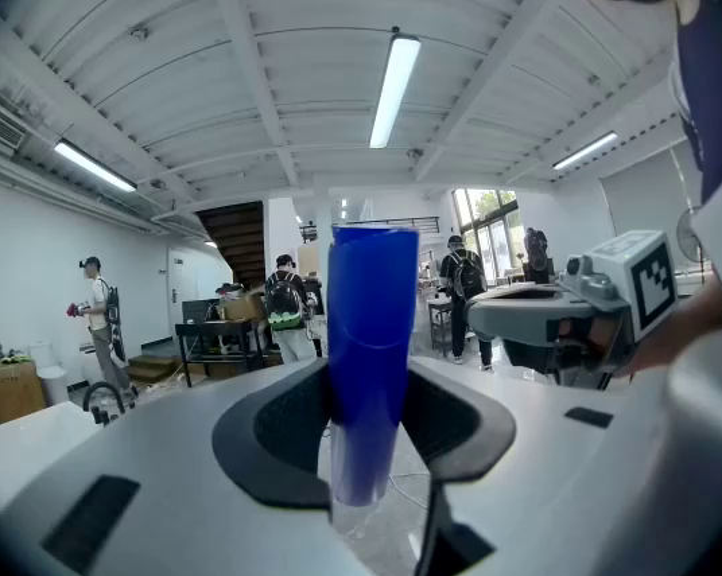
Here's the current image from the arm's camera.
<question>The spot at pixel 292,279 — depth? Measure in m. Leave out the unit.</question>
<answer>1.827</answer>
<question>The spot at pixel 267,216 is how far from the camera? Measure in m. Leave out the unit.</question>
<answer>2.784</answer>
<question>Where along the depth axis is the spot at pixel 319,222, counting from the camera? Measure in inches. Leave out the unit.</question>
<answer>104.0</answer>
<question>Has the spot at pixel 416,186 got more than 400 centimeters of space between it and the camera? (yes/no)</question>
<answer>No</answer>
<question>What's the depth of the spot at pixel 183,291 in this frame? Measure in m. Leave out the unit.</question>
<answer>3.673</answer>
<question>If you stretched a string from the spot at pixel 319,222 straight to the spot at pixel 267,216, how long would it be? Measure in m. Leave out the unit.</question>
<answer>0.886</answer>
